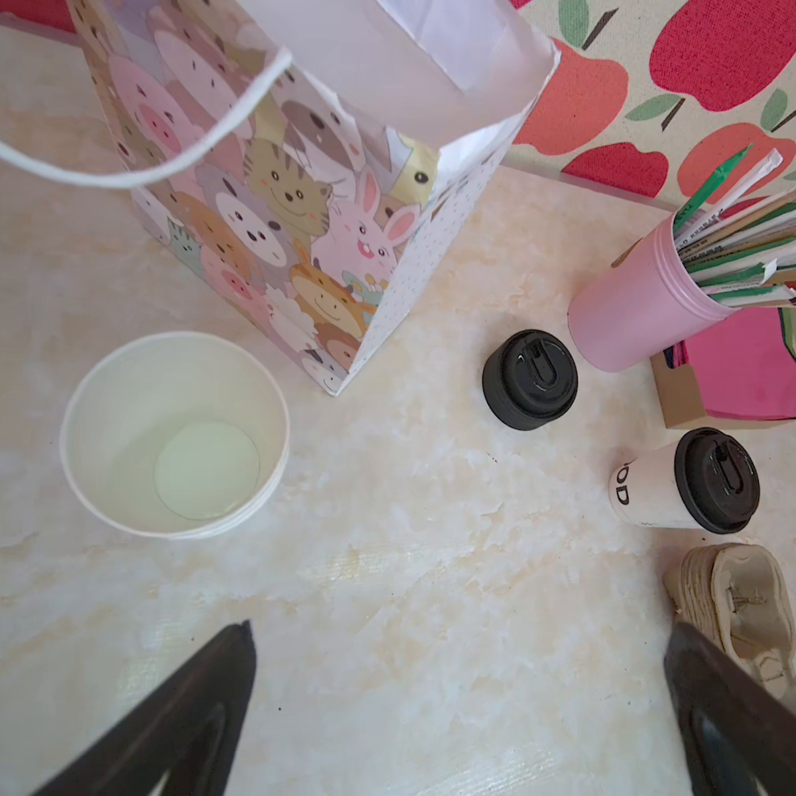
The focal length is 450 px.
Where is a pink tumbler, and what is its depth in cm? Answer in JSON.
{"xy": [643, 308], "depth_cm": 44.0}
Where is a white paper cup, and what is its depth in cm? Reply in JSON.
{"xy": [174, 424], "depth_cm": 27.3}
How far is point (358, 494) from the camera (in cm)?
37.6
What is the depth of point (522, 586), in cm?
41.1
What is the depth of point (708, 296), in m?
0.405
